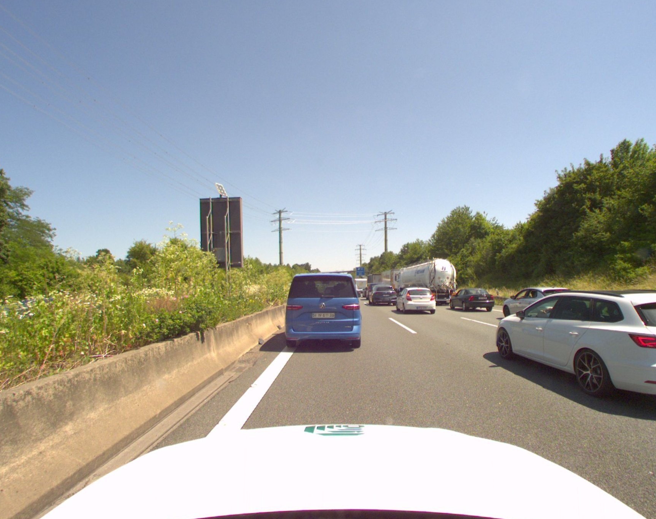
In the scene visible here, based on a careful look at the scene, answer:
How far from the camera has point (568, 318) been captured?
18.5 feet

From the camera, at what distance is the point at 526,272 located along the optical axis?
37.8 meters

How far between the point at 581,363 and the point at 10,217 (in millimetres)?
73717

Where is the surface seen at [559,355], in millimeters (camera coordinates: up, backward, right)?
(-1482, -5663, 3601)

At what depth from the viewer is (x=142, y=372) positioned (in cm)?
437

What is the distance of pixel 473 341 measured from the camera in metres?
9.90

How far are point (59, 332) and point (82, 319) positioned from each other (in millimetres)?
507

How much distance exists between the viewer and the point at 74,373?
3304 millimetres

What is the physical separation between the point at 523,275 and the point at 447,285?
1387cm

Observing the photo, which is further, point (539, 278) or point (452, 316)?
point (539, 278)

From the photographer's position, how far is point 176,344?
5.34 m

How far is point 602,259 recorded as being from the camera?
95.0 feet

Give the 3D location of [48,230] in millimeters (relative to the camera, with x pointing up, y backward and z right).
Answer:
(4465, -60022, -44889)

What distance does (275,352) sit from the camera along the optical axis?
849 cm

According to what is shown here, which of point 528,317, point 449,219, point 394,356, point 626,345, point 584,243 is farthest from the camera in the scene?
point 449,219

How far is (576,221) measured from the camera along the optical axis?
32.9m

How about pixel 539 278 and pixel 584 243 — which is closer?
pixel 584 243

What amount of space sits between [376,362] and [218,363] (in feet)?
9.94

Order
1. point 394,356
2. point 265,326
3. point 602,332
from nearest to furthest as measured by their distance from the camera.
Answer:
point 602,332 → point 394,356 → point 265,326

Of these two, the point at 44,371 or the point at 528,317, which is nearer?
the point at 44,371

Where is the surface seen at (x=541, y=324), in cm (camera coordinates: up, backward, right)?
(-110, -620, 362)

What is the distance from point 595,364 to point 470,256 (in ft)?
182

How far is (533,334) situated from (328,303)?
4.22m
